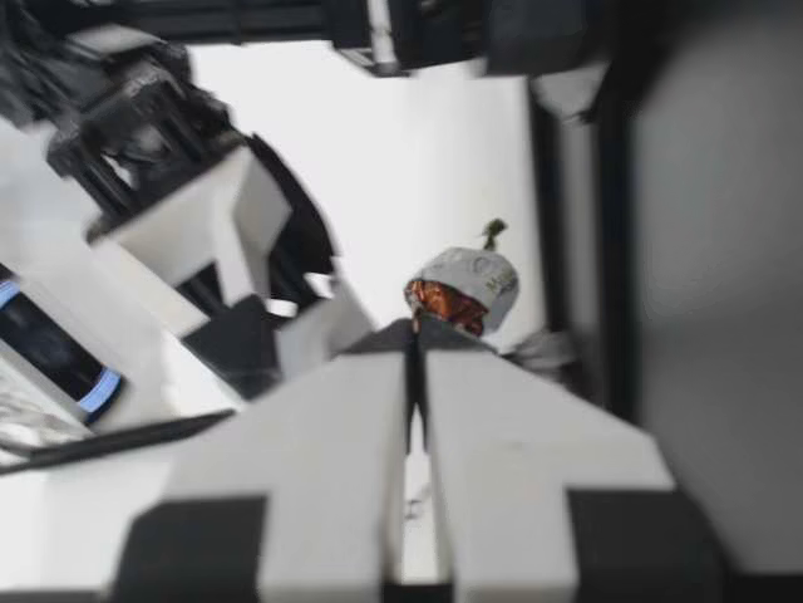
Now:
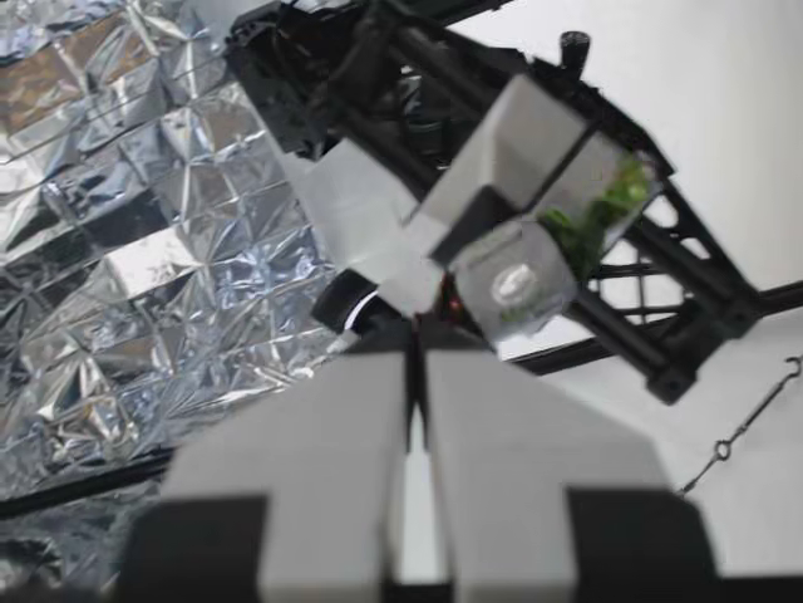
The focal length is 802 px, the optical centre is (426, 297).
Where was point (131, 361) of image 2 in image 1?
out of view
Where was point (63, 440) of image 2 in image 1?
out of view
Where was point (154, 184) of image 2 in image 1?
out of view
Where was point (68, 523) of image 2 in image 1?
out of view
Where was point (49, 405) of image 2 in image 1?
out of view
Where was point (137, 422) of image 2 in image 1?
out of view
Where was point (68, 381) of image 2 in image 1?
out of view
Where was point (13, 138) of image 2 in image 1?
out of view
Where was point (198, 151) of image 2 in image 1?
out of view
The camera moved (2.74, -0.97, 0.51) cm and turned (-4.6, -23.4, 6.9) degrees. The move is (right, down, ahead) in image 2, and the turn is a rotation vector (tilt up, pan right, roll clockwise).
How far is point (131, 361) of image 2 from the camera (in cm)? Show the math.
Same point in image 1: out of view, so can't triangulate
Depth ≈ 110.4 cm
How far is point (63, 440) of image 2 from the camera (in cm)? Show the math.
Same point in image 1: out of view, so can't triangulate
Depth ≈ 115.9 cm
